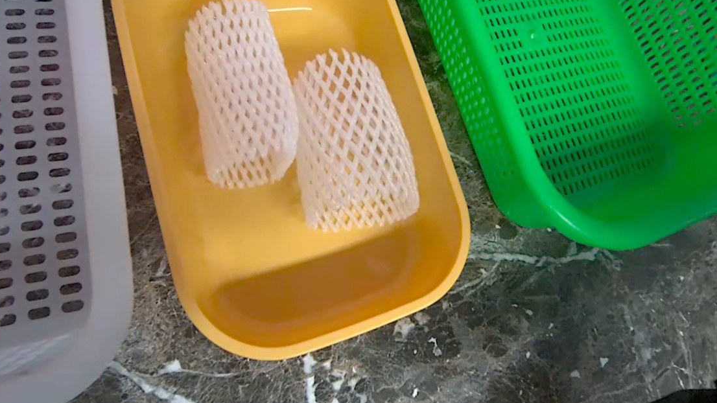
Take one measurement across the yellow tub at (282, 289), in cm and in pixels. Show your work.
True span: about 16.3 cm
Edge pixels: (147, 169), (422, 79)
Span in the image = sqrt((422 - 147)^2 + (169 - 79)^2) = 289 px
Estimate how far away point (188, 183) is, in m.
0.276
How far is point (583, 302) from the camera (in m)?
0.345
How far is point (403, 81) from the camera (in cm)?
28.9
